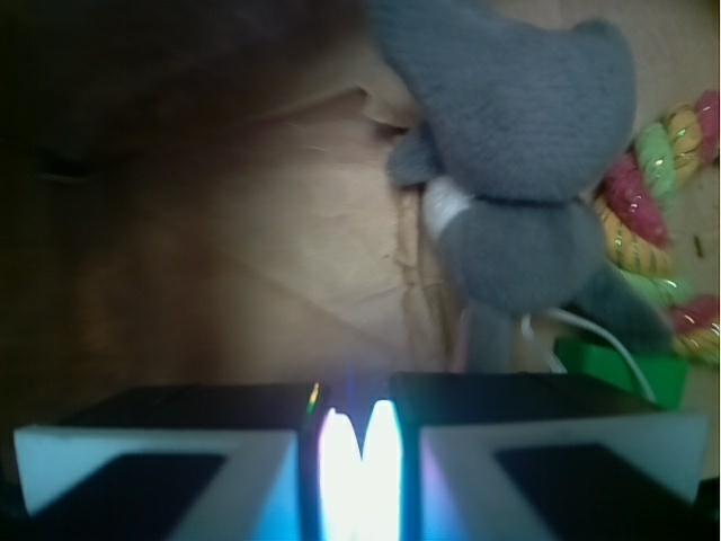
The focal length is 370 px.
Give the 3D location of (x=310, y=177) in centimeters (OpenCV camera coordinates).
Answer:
(-0.9, -2.7, 10.2)

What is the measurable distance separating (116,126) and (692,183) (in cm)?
15.7

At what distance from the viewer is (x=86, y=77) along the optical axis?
0.257 feet

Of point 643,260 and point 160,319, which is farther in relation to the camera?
point 160,319

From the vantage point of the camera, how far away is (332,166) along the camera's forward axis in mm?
101

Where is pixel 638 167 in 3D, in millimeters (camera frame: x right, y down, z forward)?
(71, -26, 84)

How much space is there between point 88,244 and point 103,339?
0.096 feet

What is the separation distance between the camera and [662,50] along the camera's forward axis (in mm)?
89

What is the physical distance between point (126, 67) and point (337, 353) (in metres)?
0.089

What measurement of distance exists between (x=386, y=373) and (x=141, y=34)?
10.3cm

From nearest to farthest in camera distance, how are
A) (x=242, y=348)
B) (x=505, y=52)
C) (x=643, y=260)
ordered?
(x=505, y=52)
(x=643, y=260)
(x=242, y=348)

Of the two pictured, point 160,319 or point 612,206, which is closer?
point 612,206

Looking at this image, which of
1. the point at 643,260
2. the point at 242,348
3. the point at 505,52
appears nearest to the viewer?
the point at 505,52

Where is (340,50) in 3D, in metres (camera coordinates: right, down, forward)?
(-0.001, -0.061, 0.098)

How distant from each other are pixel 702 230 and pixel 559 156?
69 millimetres

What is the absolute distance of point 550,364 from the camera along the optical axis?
97 millimetres

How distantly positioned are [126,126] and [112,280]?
0.147ft

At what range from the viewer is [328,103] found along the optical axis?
0.329 ft

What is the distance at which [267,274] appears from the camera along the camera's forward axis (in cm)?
10.5

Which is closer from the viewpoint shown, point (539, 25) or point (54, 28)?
point (54, 28)

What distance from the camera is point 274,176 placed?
103 millimetres

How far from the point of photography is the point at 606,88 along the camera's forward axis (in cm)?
5.9

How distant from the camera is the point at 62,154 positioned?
89 mm
